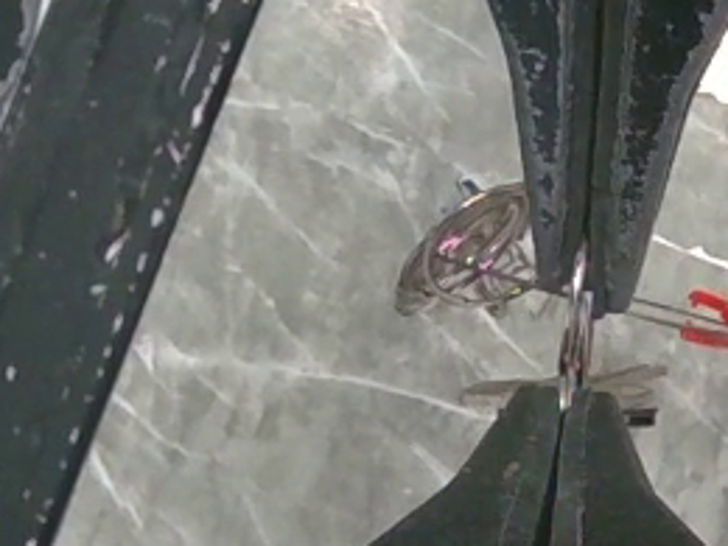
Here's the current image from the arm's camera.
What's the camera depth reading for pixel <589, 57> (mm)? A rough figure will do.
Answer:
The camera is 124mm from pixel <589, 57>.
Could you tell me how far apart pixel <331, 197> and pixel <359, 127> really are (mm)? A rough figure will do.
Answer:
Best guess: 26mm.
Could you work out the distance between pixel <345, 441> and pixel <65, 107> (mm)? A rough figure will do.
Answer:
About 148mm, straight-line.
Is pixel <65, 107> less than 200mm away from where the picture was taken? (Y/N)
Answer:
N
